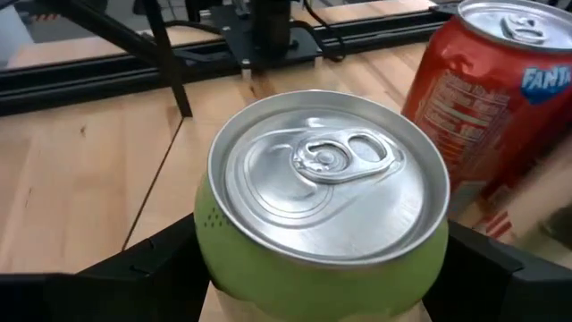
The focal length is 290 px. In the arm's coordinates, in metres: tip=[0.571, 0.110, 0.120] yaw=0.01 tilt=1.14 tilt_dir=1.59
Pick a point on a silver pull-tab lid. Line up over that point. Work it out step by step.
Silver pull-tab lid: at (326, 201)
Spot straight below the gripper: (311, 211)
Offset right in the image ≈ 0.000 m
Offset up in the image ≈ -0.023 m, ignoring height (the point only appears above the landing spot because of the viewpoint)
Image right, in the arm's axes = (cos(yaw), sin(yaw)) = (cos(0.01), sin(0.01)) = (1.000, 0.010)
Image up, in the arm's axes = (-sin(yaw), cos(yaw)) = (-0.010, 1.000)
Move = offset right · image right + offset up · image up = 0.000 · (1.000, 0.010) + (-0.023) · (-0.010, 1.000) = (0.000, -0.023) m
New position = tip + move = (0.571, 0.110) + (0.000, -0.023) = (0.571, 0.087) m
Distance to move = √(0.000² + (-0.023)²) = 0.023 m
Lined up already (within 0.02 m)? 0.023 ≥ 0.02, so no
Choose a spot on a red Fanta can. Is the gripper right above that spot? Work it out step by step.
Red Fanta can: at (492, 98)
Spot straight below the gripper: (311, 211)
Offset right in the image ≈ 0.079 m
Offset up in the image ≈ 0.044 m
Image right, in the arm's axes = (cos(yaw), sin(yaw)) = (cos(0.01), sin(0.01)) = (1.000, 0.010)
Image up, in the arm's axes = (-sin(yaw), cos(yaw)) = (-0.010, 1.000)
Move = offset right · image right + offset up · image up = 0.079 · (1.000, 0.010) + 0.044 · (-0.010, 1.000) = (0.079, 0.045) m
New position = tip + move = (0.571, 0.110) + (0.079, 0.045) = (0.650, 0.155) m
Distance to move = √(0.079² + 0.045²) = 0.091 m
Lined up (within 0.02 m)? 0.091 ≥ 0.02, so no
